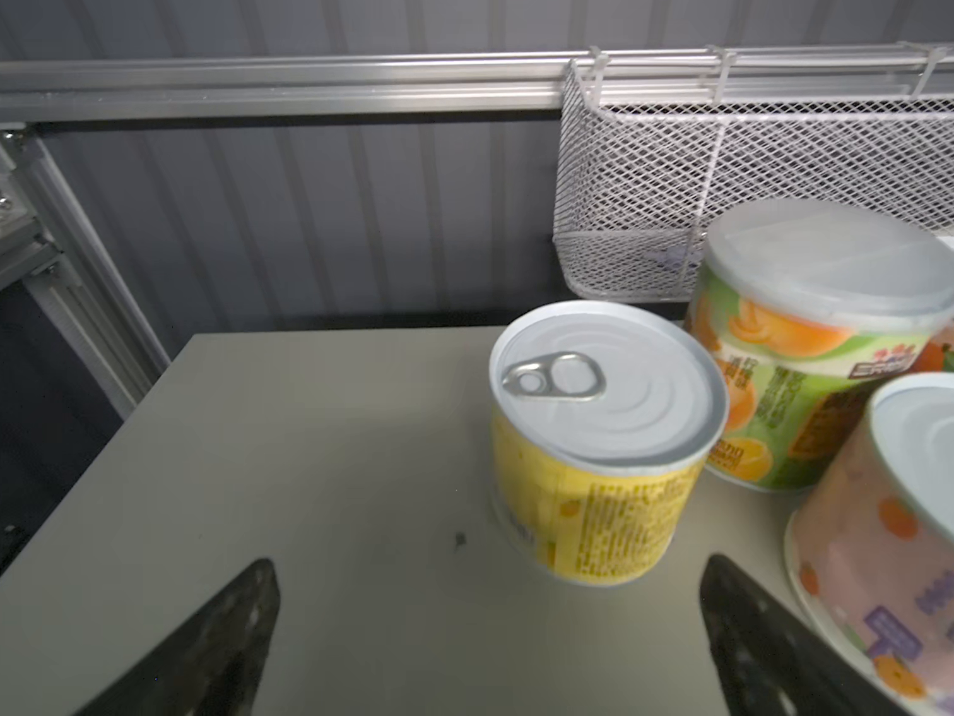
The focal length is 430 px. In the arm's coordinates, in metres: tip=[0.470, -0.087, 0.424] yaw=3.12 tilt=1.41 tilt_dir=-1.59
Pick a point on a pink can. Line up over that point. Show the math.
Pink can: at (938, 538)
Spot straight below the gripper: (490, 685)
Offset right in the image ≈ 0.106 m
Offset up in the image ≈ 0.007 m
Image right, in the arm's axes = (cos(yaw), sin(yaw)) = (cos(3.12), sin(3.12)) = (-1.000, 0.022)
Image up, in the arm's axes = (-sin(yaw), cos(yaw)) = (-0.022, -1.000)
Move = offset right × image right + offset up × image up = 0.106 × (-1.000, 0.022) + 0.007 × (-0.022, -1.000) = (-0.106, -0.005) m
Target = tip + move = (0.470, -0.087) + (-0.106, -0.005) = (0.364, -0.092) m
Length of the move = √((-0.106)² + (-0.005)²) = 0.106 m
Already lined up (within 0.02 m)? 0.106 ≥ 0.02, so no
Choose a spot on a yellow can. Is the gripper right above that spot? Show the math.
Yellow can: at (606, 386)
Spot straight below the gripper: (490, 685)
Offset right in the image ≈ 0.039 m
Offset up in the image ≈ 0.055 m
Image right, in the arm's axes = (cos(yaw), sin(yaw)) = (cos(3.12), sin(3.12)) = (-1.000, 0.022)
Image up, in the arm's axes = (-sin(yaw), cos(yaw)) = (-0.022, -1.000)
Move = offset right × image right + offset up × image up = 0.039 × (-1.000, 0.022) + 0.055 × (-0.022, -1.000) = (-0.040, -0.054) m
Target = tip + move = (0.470, -0.087) + (-0.040, -0.054) = (0.430, -0.141) m
Length of the move = √((-0.040)² + (-0.054)²) = 0.067 m
Lined up (within 0.02 m)? 0.067 ≥ 0.02, so no
